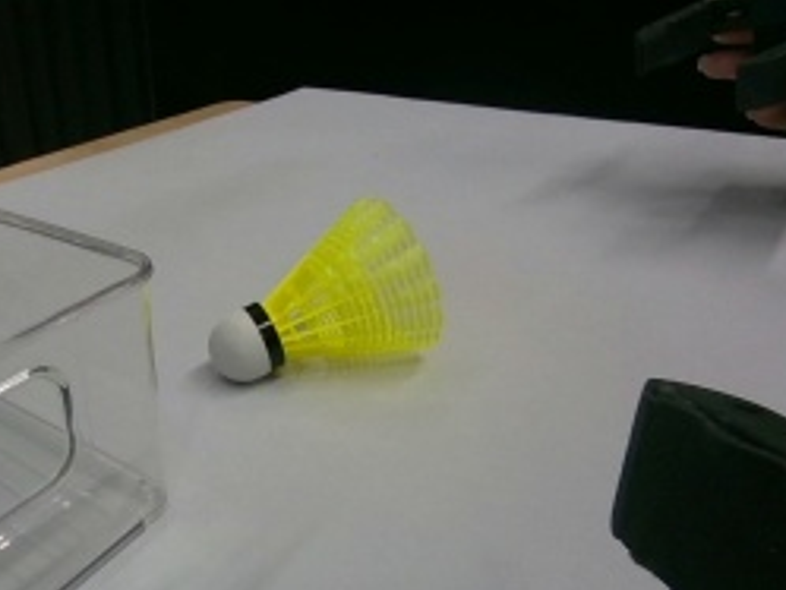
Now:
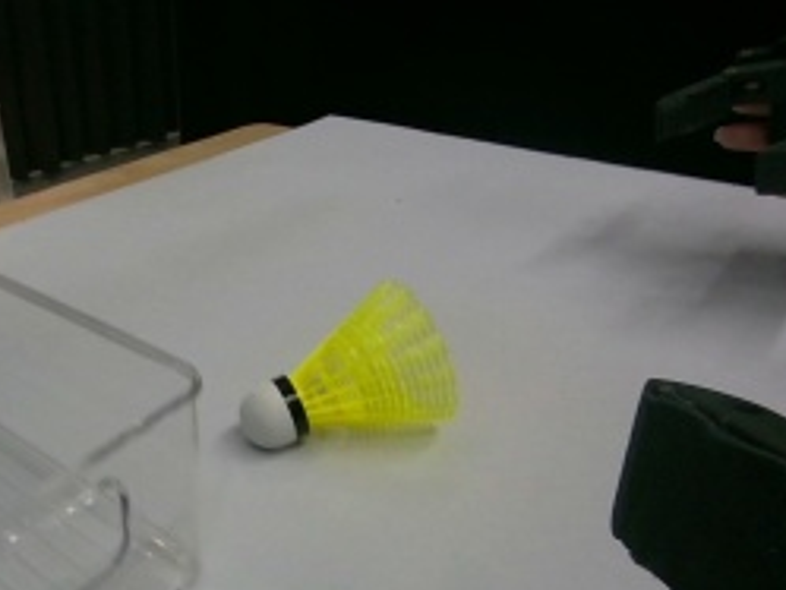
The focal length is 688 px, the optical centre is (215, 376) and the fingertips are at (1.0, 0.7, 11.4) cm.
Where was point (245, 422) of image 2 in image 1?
[215, 354]
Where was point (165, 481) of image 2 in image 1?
[122, 401]
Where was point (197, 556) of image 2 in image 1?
[162, 489]
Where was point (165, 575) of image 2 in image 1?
[127, 507]
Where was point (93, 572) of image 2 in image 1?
[36, 492]
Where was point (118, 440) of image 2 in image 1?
[53, 317]
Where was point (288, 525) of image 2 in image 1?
[263, 455]
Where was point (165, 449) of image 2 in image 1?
[116, 352]
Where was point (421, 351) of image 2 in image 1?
[401, 265]
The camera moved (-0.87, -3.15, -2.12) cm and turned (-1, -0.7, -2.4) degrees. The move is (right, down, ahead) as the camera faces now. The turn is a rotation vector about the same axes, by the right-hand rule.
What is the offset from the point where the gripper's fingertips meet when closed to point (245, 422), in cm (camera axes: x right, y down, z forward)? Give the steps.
Same point in image 1: (215, 354)
Lens distortion: small
Without the rotation = (215, 354) rotated by (1, 0.7, 2.4) degrees = (225, 342)
Shift in y = 342 − 422 = -80 px
Pixels from centre = 342 − 376 = -34 px
Depth = (focal length × move down − pixels from centre × move ahead) / shift = (688 × (-3.15) − (-34) × (-2.12)) / (-80) = (-2167.2 − 72.08) / (-80) = -2239.28 / (-80) = 28.0 cm
Right of the camera = (x − centre x) × depth / focal length = (245 − 215) × 28.0 / 688 = 1.2 cm
Down from the camera = (y − centre y) × depth / focal length = (422 − 376) × 28.0 / 688 = 1.9 cm
Offset = (right, down, depth) − fingertips = (1.2, 1.9, 28.0) − (1.0, 0.7, 11.4) = (0.2, 1.2, 16.6) cm
Is that point where the fingertips would close? no
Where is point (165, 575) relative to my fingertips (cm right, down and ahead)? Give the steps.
Same point in image 1: (127, 507)
Lens distortion: small
Without the rotation = (127, 507) rotated by (1, 0.7, 2.4) degrees = (131, 491)
Shift in y = 491 − 575 = -84 px
Pixels from centre = 491 − 376 = 115 px
Depth = (focal length × move down − pixels from centre × move ahead) / shift = (688 × (-3.15) − 115 × (-2.12)) / (-84) = (-2167.2 − (-243.8)) / (-84) = -1923.4 / (-84) = 22.9 cm
Right of the camera = (x − centre x) × depth / focal length = (165 − 215) × 22.9 / 688 = -1.7 cm
Down from the camera = (y − centre y) × depth / focal length = (575 − 376) × 22.9 / 688 = 6.6 cm
Offset = (right, down, depth) − fingertips = (-1.7, 6.6, 22.9) − (1.0, 0.7, 11.4) = (-2.7, 5.9, 11.5) cm
Is that point where the fingertips would close? no
